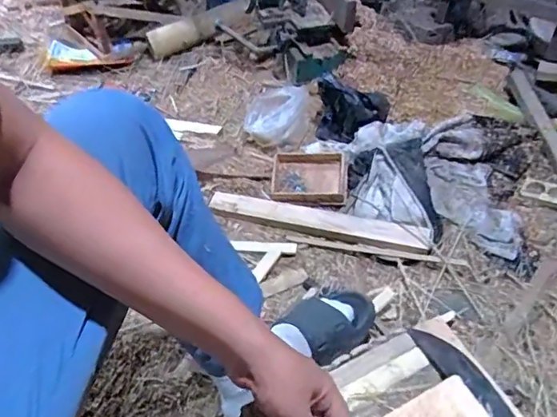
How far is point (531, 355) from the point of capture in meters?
0.86

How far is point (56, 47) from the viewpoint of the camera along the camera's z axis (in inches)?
61.90

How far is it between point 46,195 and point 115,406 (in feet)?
1.84

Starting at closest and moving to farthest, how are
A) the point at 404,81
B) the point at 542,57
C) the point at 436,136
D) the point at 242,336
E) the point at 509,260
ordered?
the point at 242,336, the point at 509,260, the point at 436,136, the point at 404,81, the point at 542,57

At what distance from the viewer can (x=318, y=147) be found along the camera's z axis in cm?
115.4

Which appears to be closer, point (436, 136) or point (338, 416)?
point (338, 416)

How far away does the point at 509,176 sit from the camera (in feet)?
3.69

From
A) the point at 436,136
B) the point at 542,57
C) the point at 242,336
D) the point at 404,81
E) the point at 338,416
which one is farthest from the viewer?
the point at 542,57

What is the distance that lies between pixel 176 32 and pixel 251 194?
0.65m

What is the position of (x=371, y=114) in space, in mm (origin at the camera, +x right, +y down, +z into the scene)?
(206, -208, 1132)

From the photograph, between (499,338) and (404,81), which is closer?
(499,338)

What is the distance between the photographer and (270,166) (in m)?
1.15

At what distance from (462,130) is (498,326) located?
1.466 feet

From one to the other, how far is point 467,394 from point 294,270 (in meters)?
0.51

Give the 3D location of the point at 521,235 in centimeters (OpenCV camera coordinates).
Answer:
(49.1, 5.4, 103.6)

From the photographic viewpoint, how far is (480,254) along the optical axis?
0.99 meters

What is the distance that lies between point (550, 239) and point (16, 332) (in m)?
1.01

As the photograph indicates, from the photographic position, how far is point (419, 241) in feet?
3.22

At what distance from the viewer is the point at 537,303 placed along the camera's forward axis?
3.115 feet

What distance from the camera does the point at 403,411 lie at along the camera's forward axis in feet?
1.70

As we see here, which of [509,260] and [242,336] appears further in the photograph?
[509,260]

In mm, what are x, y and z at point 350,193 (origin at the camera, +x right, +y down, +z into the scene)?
(151, -31, 1083)

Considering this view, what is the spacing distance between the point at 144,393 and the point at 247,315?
0.49 m
